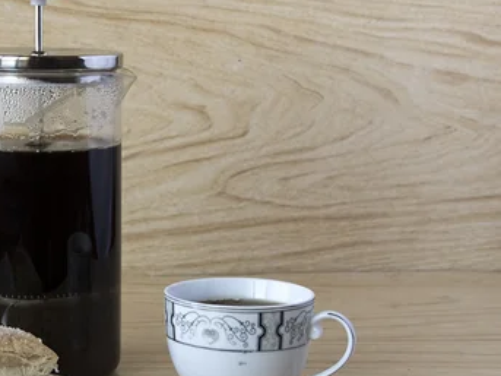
How far would I have to move to get from the stainless steel lid located at (38, 51) to the french press located at (37, 193) in a straight line? Tell me briefly. Roughly 8.3 centimeters in a straight line.
Of the surface at (151, 89) and the stainless steel lid located at (38, 51), which one is farther from the camera? Tell me briefly. The surface at (151, 89).
How much distance separates the camera from the french press? Answer in a sentence. I'd estimate 112.1 centimeters.
What distance is the white teacup from the camera at? Answer in a sentence. It's roughly 105.8 centimeters from the lens.
Say how far the surface at (73, 60) is from the white teacup located at (244, 344). Tell me briefly. Roughly 19.2 centimeters.
what is distance of the surface at (73, 60) to the camera
Tell me briefly. About 110.8 centimeters.
Give the depth of the surface at (25, 95) relative to the camera. Tell me briefly. Depth: 111.9 centimeters.
For this image, determine the depth of the surface at (387, 128). Tell me briefly. 144.1 centimeters.
